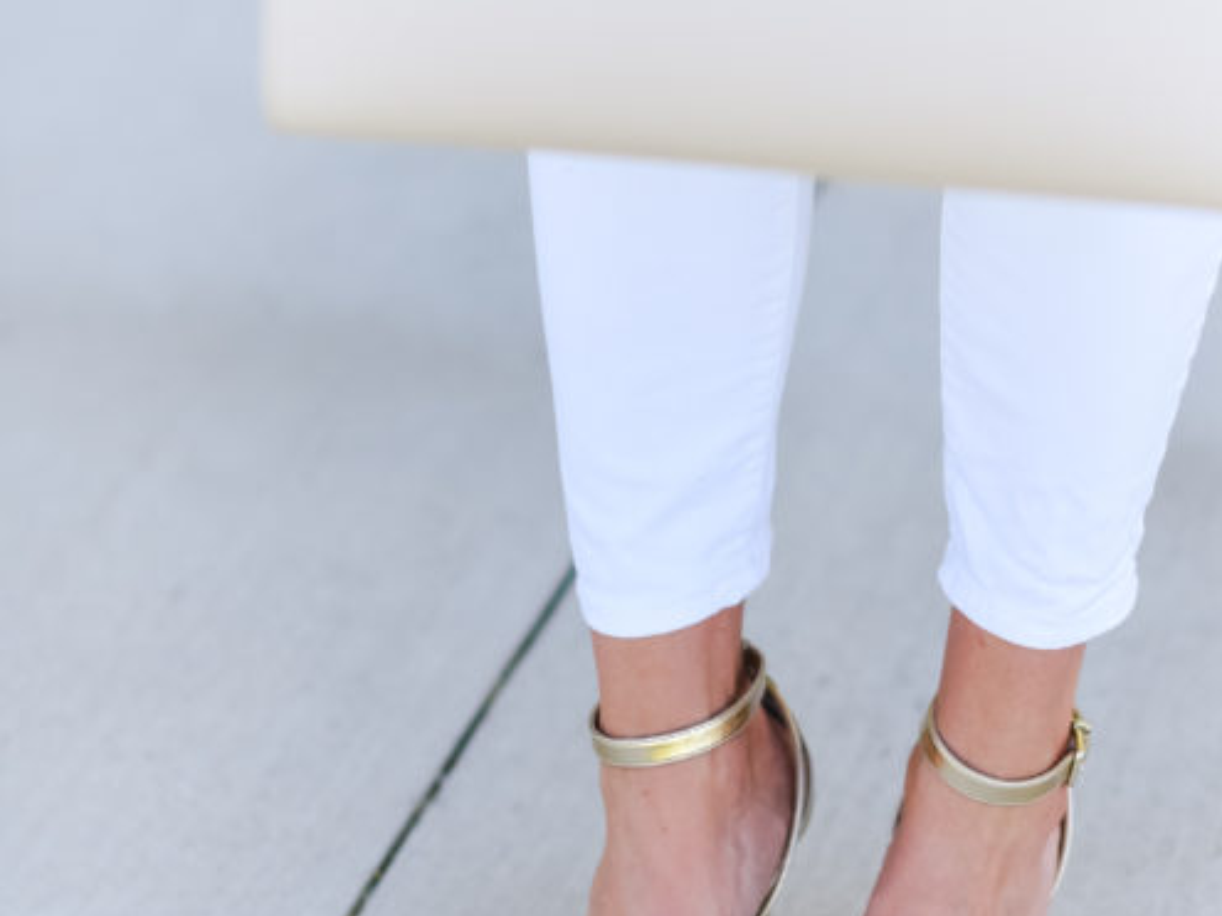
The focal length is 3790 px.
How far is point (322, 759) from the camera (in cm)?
154.3
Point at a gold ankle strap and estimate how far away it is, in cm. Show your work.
Location: (685, 736)
Edges: (603, 764), (766, 692)
Size in pixels = √((766 − 603)² + (764 − 692)²) = 178 px
Real size ≈ 6.4 cm
Depth = focal length × real size / size in pixels = 3790 × 6.4 / 178 = 136.3 cm
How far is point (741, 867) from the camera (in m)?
1.388
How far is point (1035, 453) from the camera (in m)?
1.290
